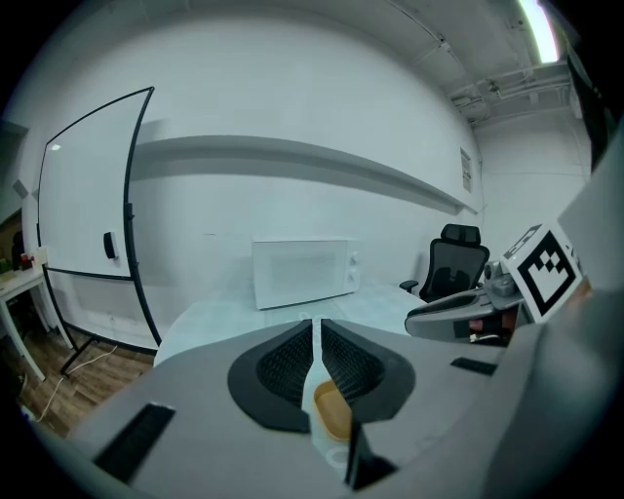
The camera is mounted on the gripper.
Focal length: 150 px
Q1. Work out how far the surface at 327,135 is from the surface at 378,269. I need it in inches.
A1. 39.6 inches

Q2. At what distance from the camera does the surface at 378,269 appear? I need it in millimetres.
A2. 1128 millimetres

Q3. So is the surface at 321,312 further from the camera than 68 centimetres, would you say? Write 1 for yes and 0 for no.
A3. 0

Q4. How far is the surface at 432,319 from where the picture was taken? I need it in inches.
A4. 4.9 inches

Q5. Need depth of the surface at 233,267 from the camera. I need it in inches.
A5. 31.4 inches

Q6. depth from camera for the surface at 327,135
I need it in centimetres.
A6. 67.3 centimetres

